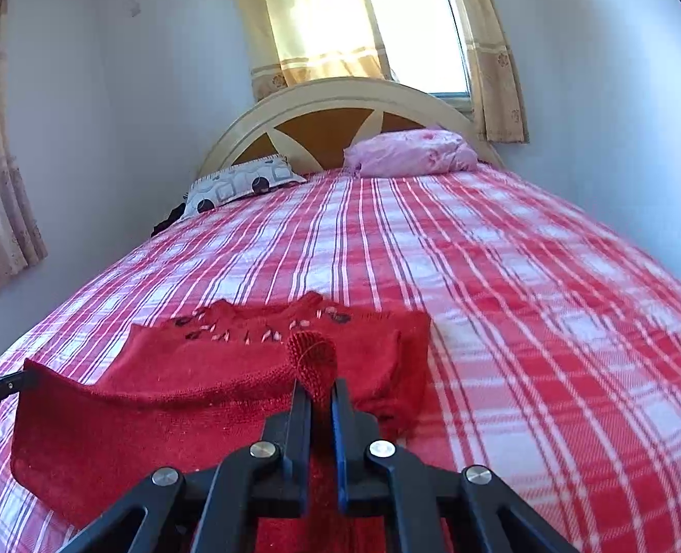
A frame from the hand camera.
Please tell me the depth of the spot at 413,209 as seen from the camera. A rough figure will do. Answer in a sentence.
In this image, the depth of the spot at 413,209 is roughly 78 centimeters.

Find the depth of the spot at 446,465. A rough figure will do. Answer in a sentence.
The spot at 446,465 appears at a camera distance of 19 centimeters.

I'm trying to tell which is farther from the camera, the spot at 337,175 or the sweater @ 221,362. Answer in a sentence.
Of the spot at 337,175 and the sweater @ 221,362, the one sitting further away is the spot at 337,175.

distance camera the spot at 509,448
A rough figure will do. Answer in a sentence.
The spot at 509,448 is at a depth of 18 centimeters.

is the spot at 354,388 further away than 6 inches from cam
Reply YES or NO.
YES

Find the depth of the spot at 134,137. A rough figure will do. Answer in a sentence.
The distance between the lens and the spot at 134,137 is 174 centimeters.

